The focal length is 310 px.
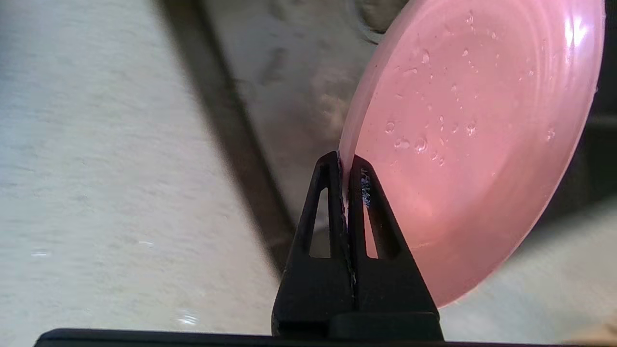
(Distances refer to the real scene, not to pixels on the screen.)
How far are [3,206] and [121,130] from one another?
99 mm

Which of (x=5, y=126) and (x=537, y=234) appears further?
(x=537, y=234)

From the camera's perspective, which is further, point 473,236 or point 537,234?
point 537,234

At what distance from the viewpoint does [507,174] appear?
214mm

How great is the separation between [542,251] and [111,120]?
372 mm

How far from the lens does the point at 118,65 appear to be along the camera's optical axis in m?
0.216

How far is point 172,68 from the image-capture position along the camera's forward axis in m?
0.221

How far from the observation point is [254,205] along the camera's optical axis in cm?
25.0

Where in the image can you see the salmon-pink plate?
(474, 139)

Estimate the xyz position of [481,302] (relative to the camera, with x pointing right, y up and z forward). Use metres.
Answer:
(0.153, -0.112, 0.278)

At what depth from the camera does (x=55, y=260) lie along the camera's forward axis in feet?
0.757

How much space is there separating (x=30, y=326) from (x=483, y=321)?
1.222ft

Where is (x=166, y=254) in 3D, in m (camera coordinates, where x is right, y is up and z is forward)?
(-0.113, -0.060, 0.243)

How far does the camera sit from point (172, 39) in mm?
219

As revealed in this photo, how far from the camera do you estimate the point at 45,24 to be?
8.20 inches

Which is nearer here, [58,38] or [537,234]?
[58,38]

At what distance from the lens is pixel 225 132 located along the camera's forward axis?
0.237 m

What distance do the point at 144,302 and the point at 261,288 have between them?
0.304 feet
